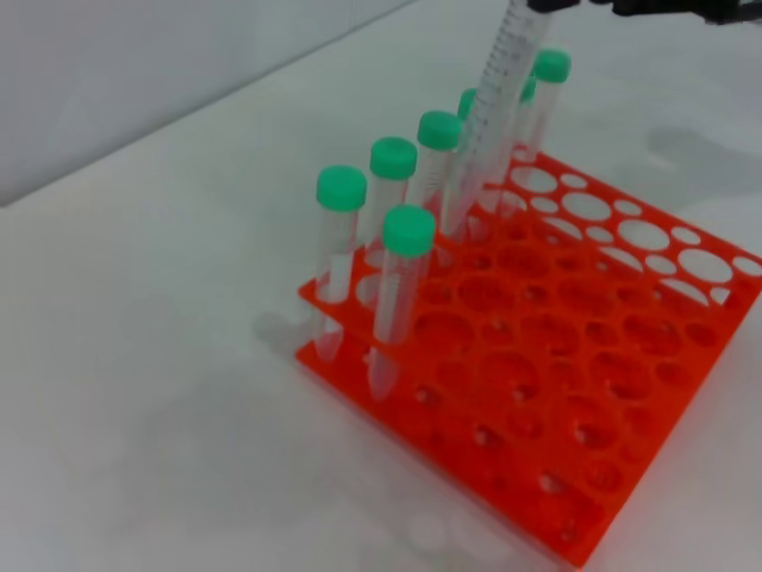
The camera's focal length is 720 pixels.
Side to side, the width of the round green cap at pixel (408,225) is about 2.0 cm.
The round green cap at pixel (408,225) is at a depth of 27.7 cm.
